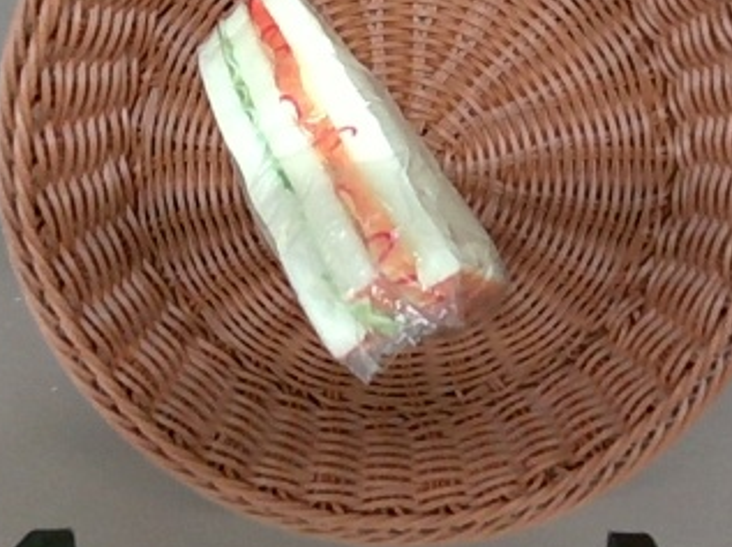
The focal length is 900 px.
The depth of the spot at pixel (x=562, y=28) is 13 inches.
The camera sees the spot at pixel (x=250, y=358) at a depth of 15 inches.
The range from the camera to the spot at pixel (x=213, y=430) is 14 inches.
The camera sees the spot at pixel (x=47, y=305) at a depth of 14 inches.
The spot at pixel (x=35, y=146) has a depth from the camera of 13 inches.
From where the picture was taken, the spot at pixel (x=629, y=301) is about 14 inches away.
